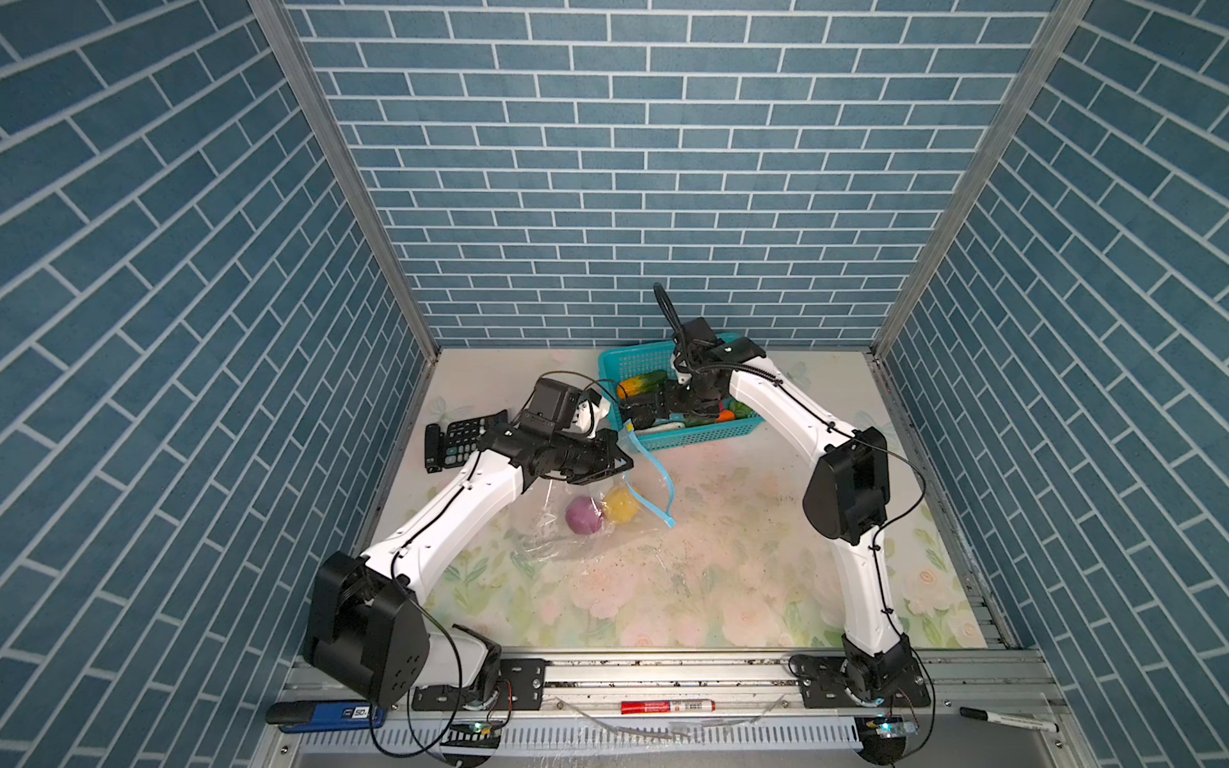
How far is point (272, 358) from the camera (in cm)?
72.1
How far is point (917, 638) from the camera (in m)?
0.802
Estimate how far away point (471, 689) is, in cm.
63.1
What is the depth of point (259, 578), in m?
0.699
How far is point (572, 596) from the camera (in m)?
0.846
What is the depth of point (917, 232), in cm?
101.2
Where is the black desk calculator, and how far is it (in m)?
(459, 433), 1.048 m
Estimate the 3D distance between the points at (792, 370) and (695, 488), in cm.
43.3
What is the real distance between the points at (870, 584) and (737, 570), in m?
0.298
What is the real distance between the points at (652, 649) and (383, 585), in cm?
51.5
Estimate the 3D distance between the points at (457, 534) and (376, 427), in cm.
66.7
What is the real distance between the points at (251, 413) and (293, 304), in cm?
19.5
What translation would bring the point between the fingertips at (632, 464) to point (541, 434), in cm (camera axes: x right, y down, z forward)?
-12.0, -6.6, -16.1
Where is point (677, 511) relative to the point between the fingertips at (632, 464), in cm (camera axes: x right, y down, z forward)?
8.9, 11.9, 15.9
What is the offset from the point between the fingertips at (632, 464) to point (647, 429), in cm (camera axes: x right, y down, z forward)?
2.9, -4.0, 22.3
